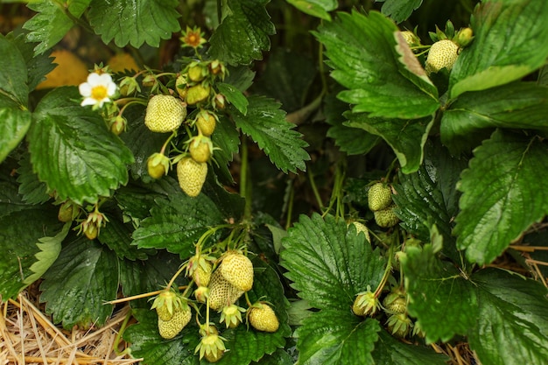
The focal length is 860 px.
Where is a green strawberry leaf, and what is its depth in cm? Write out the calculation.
Position in the image: (376, 67)
Edge pixels: (332, 22), (424, 116)
Apparent size = √((424 − 332)² + (116 − 22)²) = 132 px
True size ≈ 8.2 cm
Depth = focal length × true size ÷ apparent size = 860 × 8.2 ÷ 132 = 53.4 cm
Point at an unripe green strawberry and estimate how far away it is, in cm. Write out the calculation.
Position in the image: (165, 114)
Edge pixels: (144, 122), (186, 106)
Apparent size = √((186 − 144)² + (122 − 106)²) = 45 px
True size ≈ 2.7 cm
Depth = focal length × true size ÷ apparent size = 860 × 2.7 ÷ 45 = 51.6 cm
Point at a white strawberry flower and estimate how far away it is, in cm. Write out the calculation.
Position in the image: (97, 89)
Edge pixels: (80, 104), (111, 80)
Apparent size = √((111 − 80)² + (104 − 80)²) = 39 px
True size ≈ 2.4 cm
Depth = focal length × true size ÷ apparent size = 860 × 2.4 ÷ 39 = 52.9 cm
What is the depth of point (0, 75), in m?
0.551
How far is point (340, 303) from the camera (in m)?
0.550
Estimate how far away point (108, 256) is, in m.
0.597
